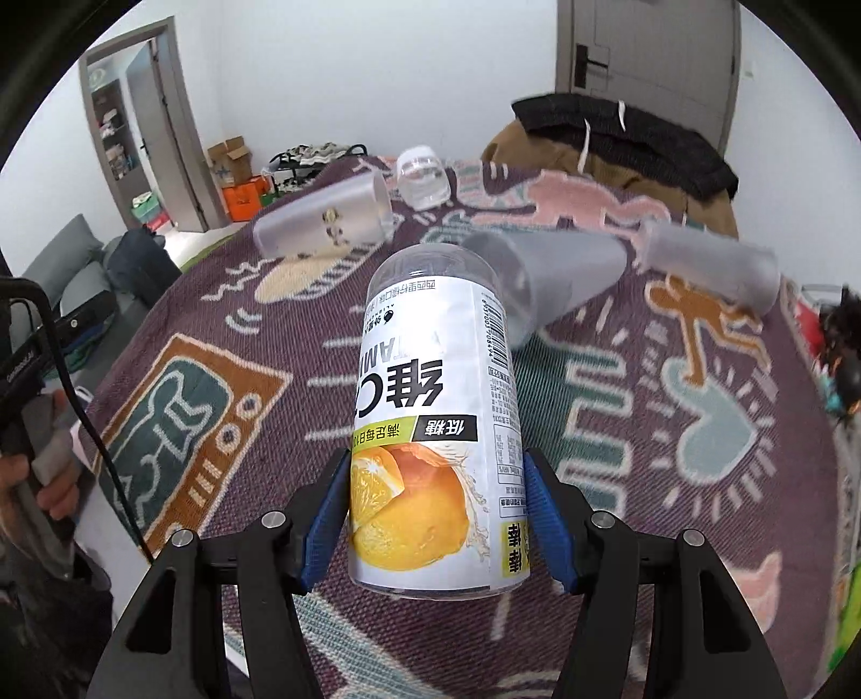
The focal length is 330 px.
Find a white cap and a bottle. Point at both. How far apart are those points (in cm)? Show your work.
White cap: at (420, 151), depth: about 37.8 cm
Bottle: at (437, 491), depth: about 8.4 cm
Difference in the image plane: about 32.7 cm
Depth difference = 37.8 - 8.4 = 29.4 cm
Distance = sqrt(difference in the image plane^2 + depth difference^2) = sqrt(32.7^2 + 29.4^2) = 44.0 cm
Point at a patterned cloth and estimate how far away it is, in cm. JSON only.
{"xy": [679, 408], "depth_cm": 20.2}
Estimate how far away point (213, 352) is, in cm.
25.9
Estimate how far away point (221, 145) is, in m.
1.69
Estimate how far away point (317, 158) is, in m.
1.50
